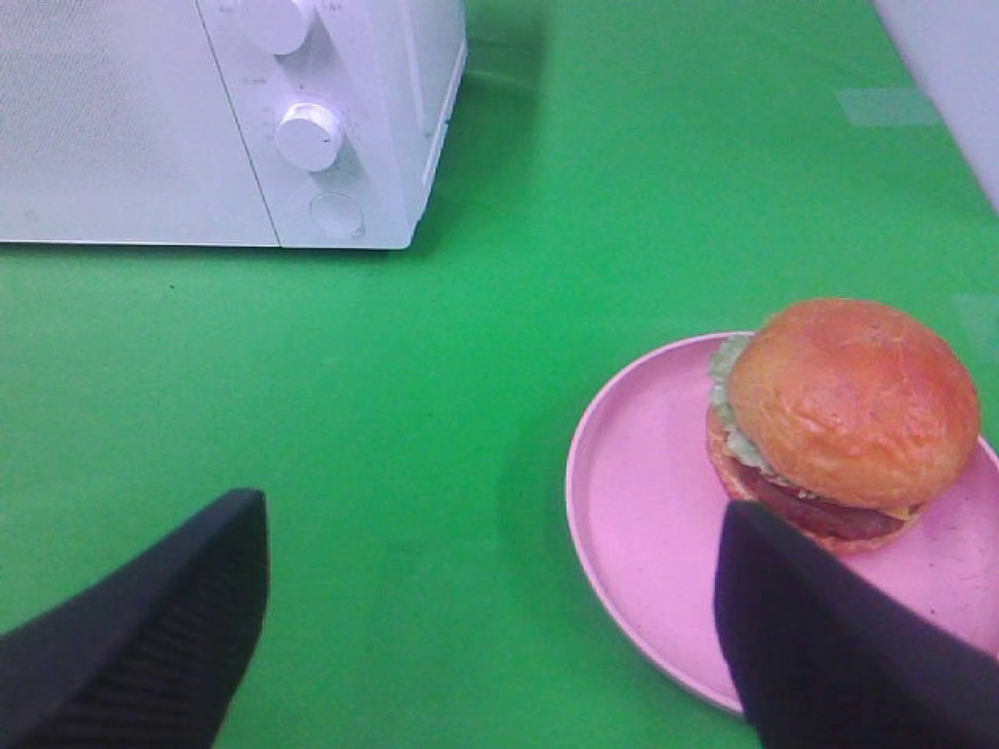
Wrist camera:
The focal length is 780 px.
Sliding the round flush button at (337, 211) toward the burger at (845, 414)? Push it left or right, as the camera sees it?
Right.
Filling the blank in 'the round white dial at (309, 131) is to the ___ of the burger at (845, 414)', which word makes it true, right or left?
Left.
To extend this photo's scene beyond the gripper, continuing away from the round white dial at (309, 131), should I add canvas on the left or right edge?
Right.
